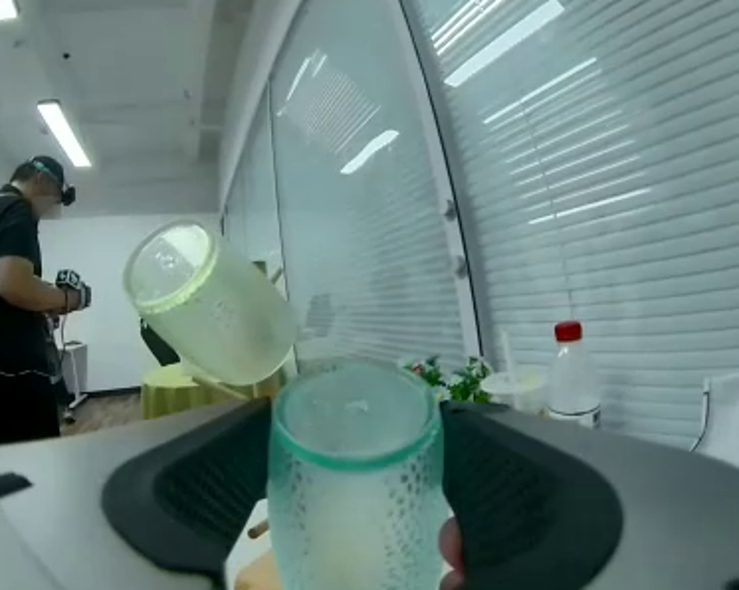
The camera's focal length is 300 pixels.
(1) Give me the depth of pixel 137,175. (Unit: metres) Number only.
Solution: 3.339
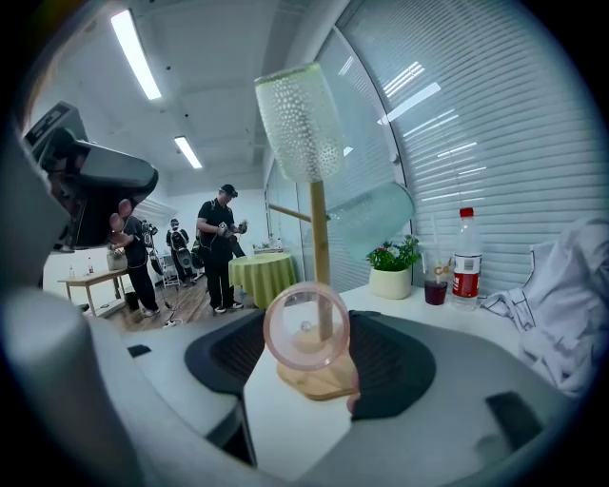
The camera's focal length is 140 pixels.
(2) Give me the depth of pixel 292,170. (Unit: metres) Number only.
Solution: 0.134
